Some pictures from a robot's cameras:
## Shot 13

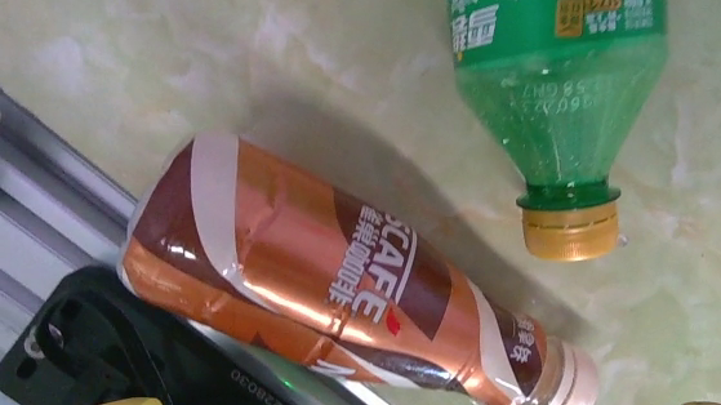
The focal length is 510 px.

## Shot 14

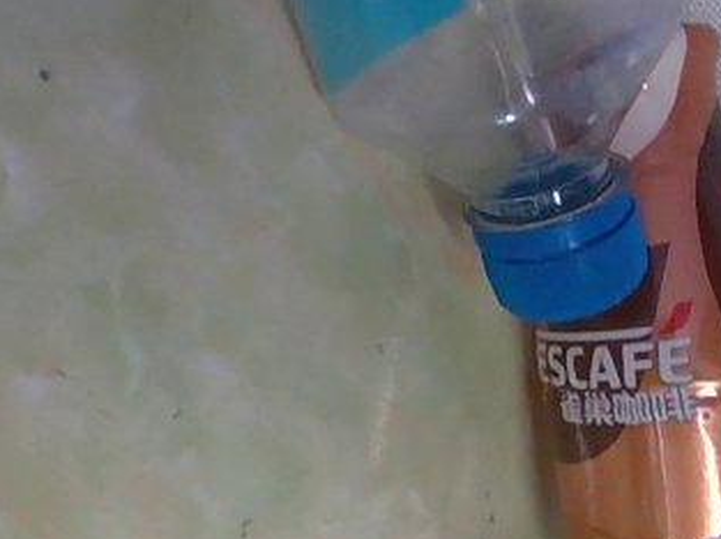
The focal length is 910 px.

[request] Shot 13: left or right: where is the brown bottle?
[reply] left
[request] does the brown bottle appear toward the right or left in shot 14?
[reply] right
